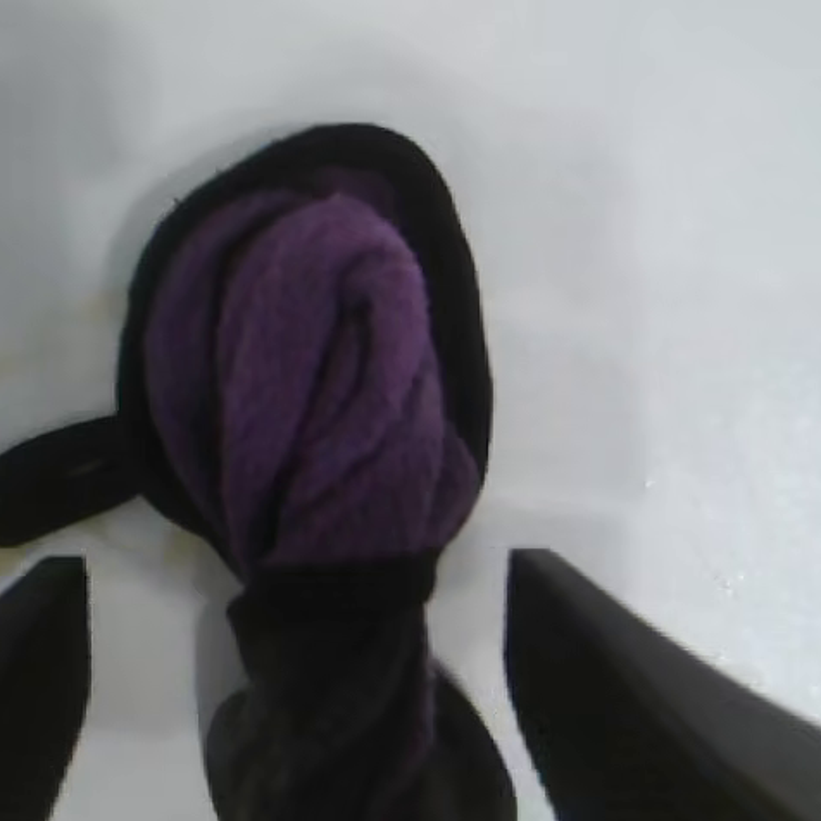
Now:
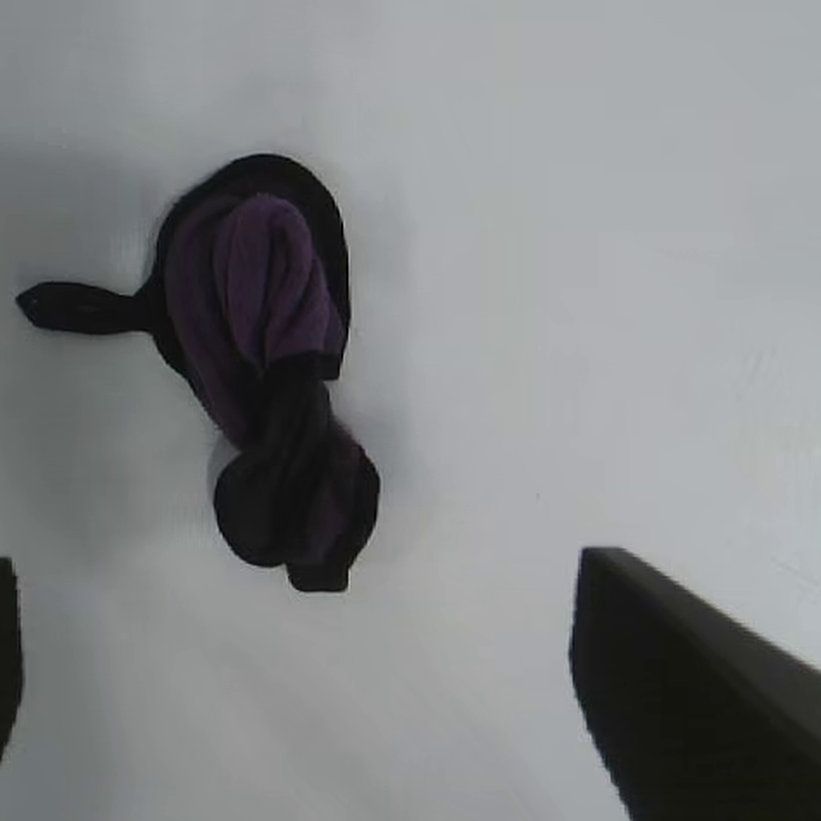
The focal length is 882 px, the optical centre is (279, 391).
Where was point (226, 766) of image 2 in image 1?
out of view
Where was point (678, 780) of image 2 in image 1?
on the gripper
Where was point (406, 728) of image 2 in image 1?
out of view
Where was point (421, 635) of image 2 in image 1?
out of view
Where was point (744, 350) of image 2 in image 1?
out of view
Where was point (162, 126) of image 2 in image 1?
[116, 138]
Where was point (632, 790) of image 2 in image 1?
on the gripper
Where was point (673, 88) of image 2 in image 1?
out of view
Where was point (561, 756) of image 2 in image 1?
out of view
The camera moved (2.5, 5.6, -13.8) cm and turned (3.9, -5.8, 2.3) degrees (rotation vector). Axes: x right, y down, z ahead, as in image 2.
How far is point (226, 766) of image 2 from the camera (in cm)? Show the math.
Match in image 1: out of view, so can't triangulate
Estimated depth: about 29.9 cm
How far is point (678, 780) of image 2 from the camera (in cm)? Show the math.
Match in image 1: it moves with the camera, so can't triangulate
Estimated depth: about 9.5 cm
